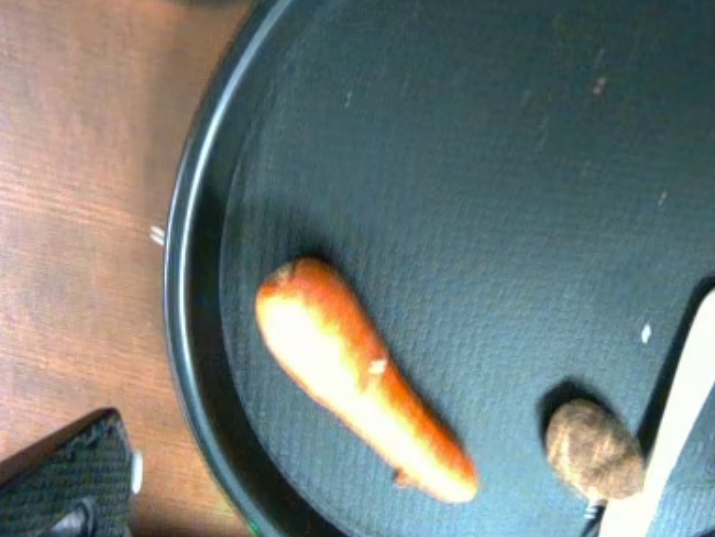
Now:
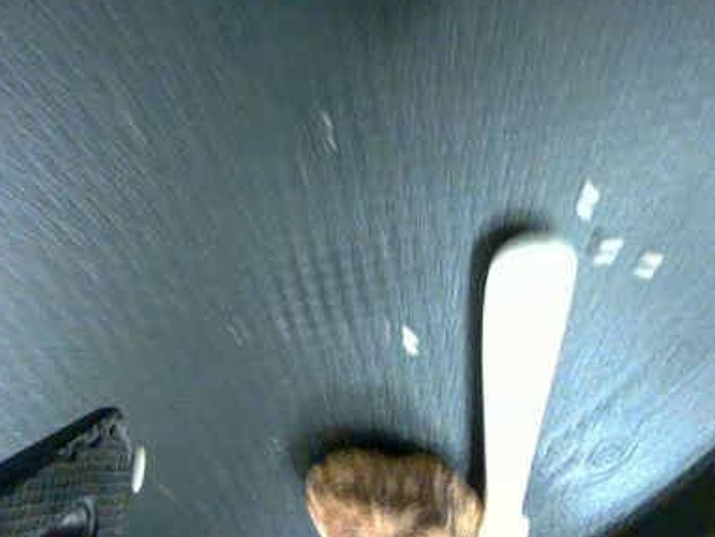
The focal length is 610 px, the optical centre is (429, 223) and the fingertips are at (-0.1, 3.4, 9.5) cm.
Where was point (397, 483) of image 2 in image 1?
[615, 427]
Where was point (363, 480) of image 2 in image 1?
[597, 417]
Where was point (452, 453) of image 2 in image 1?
[630, 427]
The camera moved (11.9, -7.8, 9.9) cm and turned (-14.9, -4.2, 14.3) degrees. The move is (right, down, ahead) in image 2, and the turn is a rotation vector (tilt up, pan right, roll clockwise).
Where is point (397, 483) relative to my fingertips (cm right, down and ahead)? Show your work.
Same point in image 1: (615, 427)
Lens distortion: small
Without the rotation = (615, 427) rotated by (14.9, 4.2, -14.3) degrees = (681, 210)
Parallax in x = 681 - 397 = 284 px
Pixels from centre = 681 - 429 = 252 px
Depth = (focal length * move right - pixels from centre * move ahead) / parallax = (610 * 11.9 - 252 * 9.9) / 284 = (7259 - 2494.8) / 284 = 4764.2 / 284 = 16.8 cm
Right of the camera = (x - centre x) * depth / focal length = (397 - 429) * 16.8 / 610 = -0.9 cm
Down from the camera = (y - centre y) * depth / focal length = (483 - 223) * 16.8 / 610 = 7.2 cm
Offset = (right, down, depth) - fingertips = (-0.9, 7.2, 16.8) - (-0.1, 3.4, 9.5) = (-0.8, 3.8, 7.3) cm
Between the fingers? no
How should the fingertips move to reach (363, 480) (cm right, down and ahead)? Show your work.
Same point in image 1: (597, 417)
Lens distortion: small
Without the rotation = (597, 417) rotated by (14.9, 4.2, -14.3) degrees = (662, 205)
Parallax in x = 662 - 363 = 299 px
Pixels from centre = 662 - 429 = 233 px
Depth = (focal length * move right - pixels from centre * move ahead) / parallax = (610 * 11.9 - 233 * 9.9) / 299 = (7259 - 2306.7) / 299 = 4952.3 / 299 = 16.6 cm
Right of the camera = (x - centre x) * depth / focal length = (363 - 429) * 16.6 / 610 = -1.8 cm
Down from the camera = (y - centre y) * depth / focal length = (480 - 223) * 16.6 / 610 = 7.0 cm
Offset = (right, down, depth) - fingertips = (-1.8, 7.0, 16.6) - (-0.1, 3.4, 9.5) = (-1.7, 3.6, 7.1) cm
Between the fingers? no
